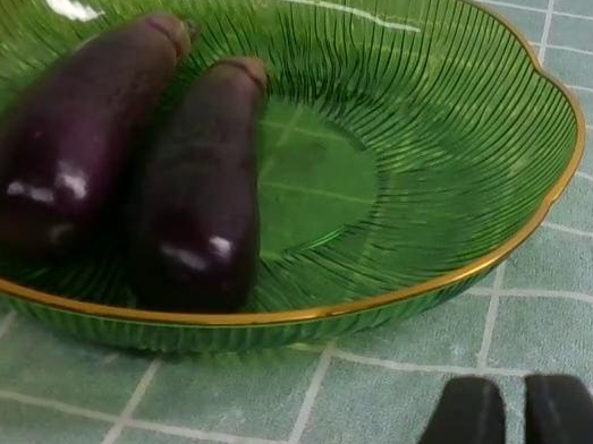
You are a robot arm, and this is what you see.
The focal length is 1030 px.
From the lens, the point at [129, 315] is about 27.9 centimetres away.
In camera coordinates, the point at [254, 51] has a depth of 45.4 centimetres.
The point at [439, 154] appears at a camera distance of 41.2 centimetres.
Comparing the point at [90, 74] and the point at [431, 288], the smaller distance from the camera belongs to the point at [431, 288].
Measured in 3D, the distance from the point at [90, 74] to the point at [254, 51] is 9.5 centimetres.
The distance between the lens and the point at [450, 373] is 31.6 centimetres.
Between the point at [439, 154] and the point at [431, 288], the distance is 13.1 centimetres.
